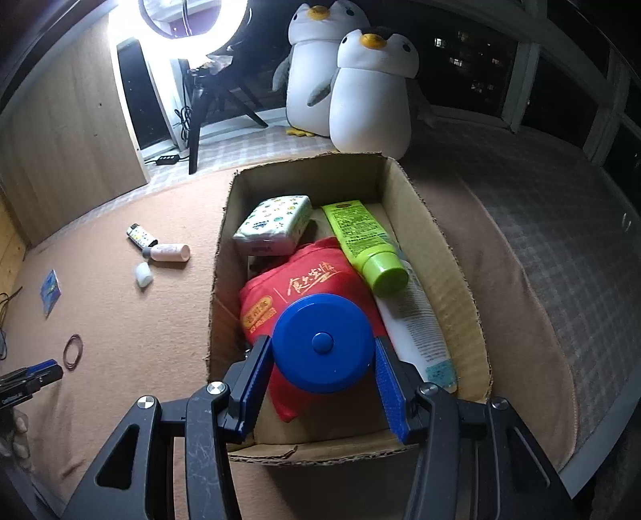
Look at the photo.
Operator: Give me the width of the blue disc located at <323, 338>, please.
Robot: That'd be about 48 millimeters.
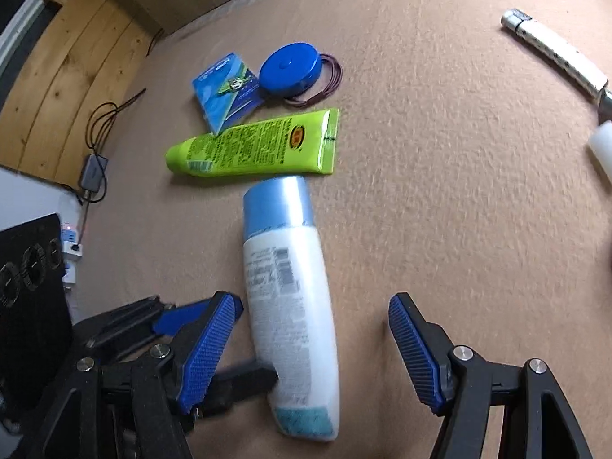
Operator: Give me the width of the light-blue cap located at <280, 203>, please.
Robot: That'd be about 37 millimeters.
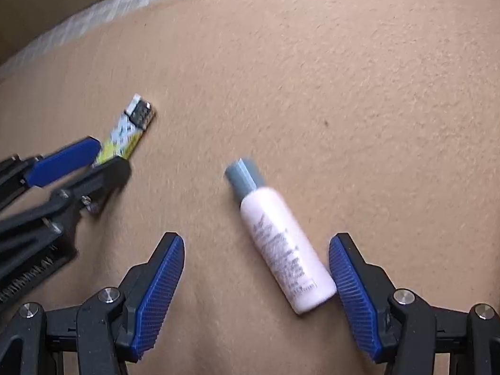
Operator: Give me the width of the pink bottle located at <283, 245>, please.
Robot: That'd be about 19 millimeters.
